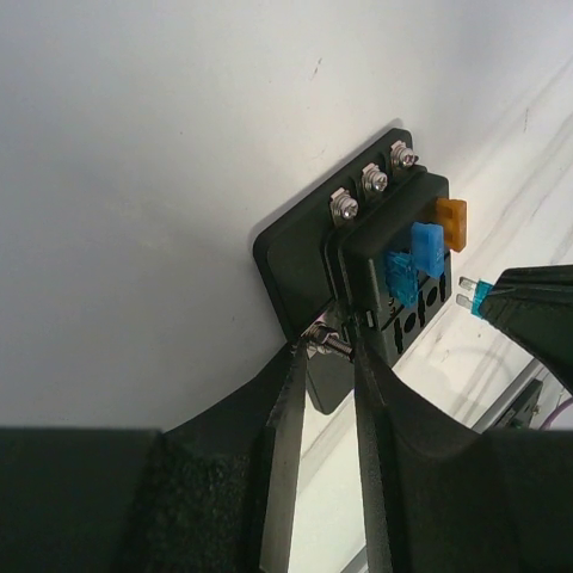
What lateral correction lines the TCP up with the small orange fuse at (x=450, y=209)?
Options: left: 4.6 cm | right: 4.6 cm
right: 4.6 cm
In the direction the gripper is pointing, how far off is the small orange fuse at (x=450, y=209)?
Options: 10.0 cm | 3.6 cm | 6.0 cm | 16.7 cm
3.6 cm
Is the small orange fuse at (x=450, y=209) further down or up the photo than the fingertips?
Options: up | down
up
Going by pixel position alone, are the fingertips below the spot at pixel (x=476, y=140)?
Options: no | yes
yes
